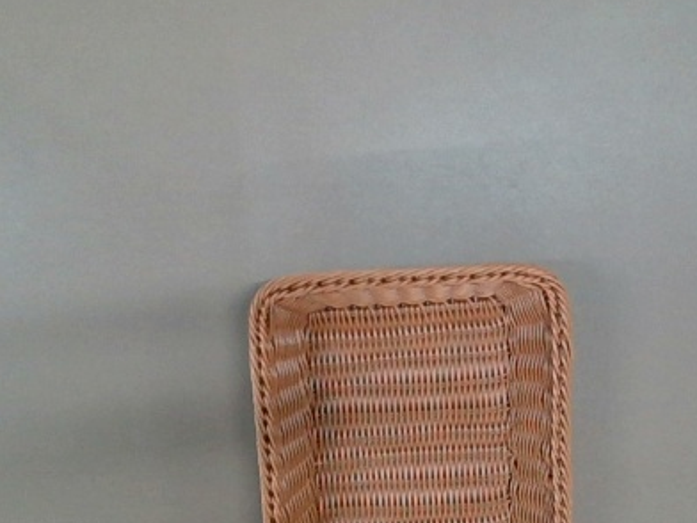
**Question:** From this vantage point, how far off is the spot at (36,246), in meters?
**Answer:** 0.590 meters

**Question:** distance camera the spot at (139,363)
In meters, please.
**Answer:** 0.592 meters

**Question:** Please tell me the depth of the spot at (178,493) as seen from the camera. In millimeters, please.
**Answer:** 598 millimeters

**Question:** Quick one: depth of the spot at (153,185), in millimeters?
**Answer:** 581 millimeters

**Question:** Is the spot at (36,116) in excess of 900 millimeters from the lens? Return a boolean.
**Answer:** false

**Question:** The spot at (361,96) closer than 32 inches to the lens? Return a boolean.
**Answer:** true

